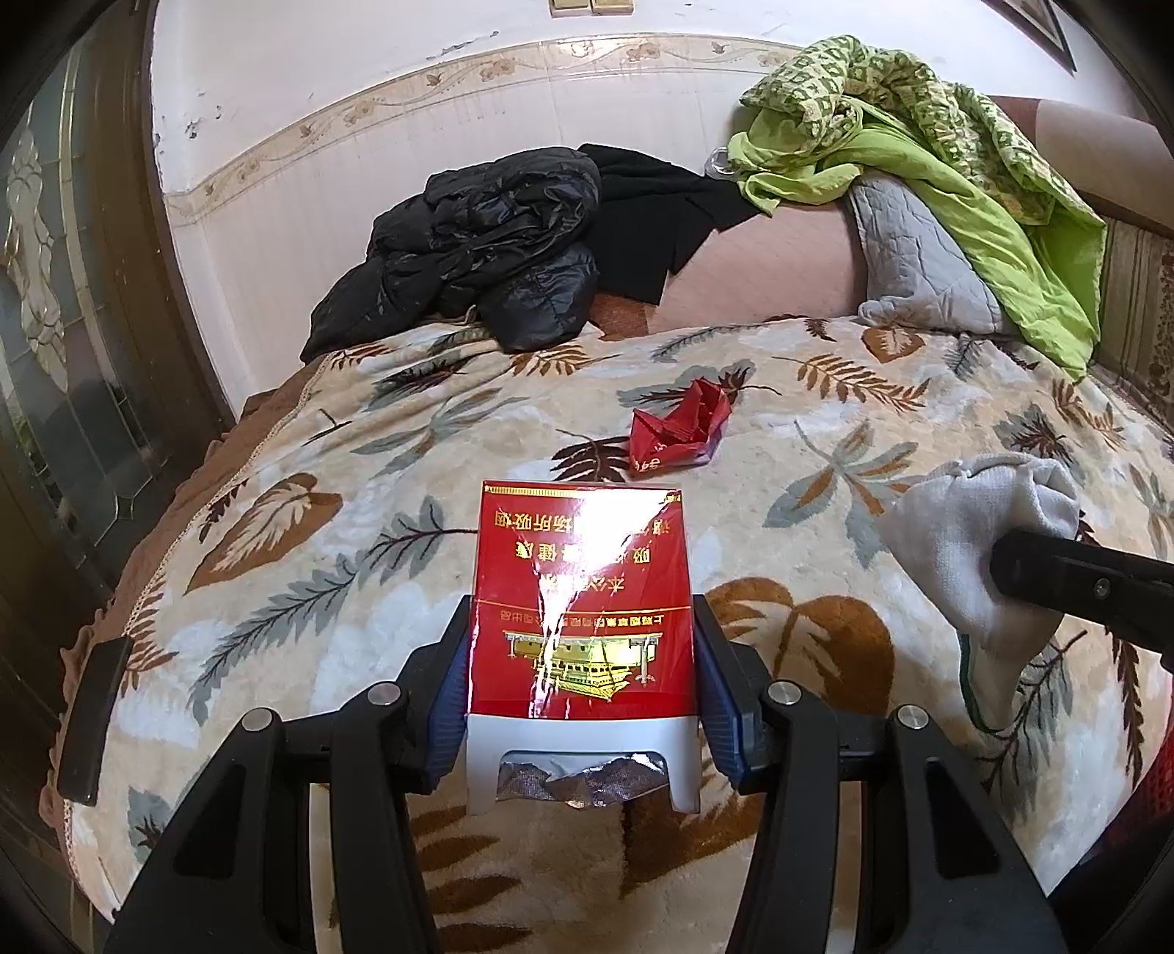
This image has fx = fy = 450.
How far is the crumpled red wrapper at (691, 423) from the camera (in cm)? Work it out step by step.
Actual span ≈ 7.5 cm
Endpoints: (629, 437), (729, 415)
Span in pixels = √((729 - 629)² + (437 - 415)²) = 102 px
Depth = focal length × actual span / span in pixels = 450 × 7.5 / 102 = 33.1 cm
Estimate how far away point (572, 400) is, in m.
0.424
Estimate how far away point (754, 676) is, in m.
0.083
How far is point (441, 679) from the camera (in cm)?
8.2
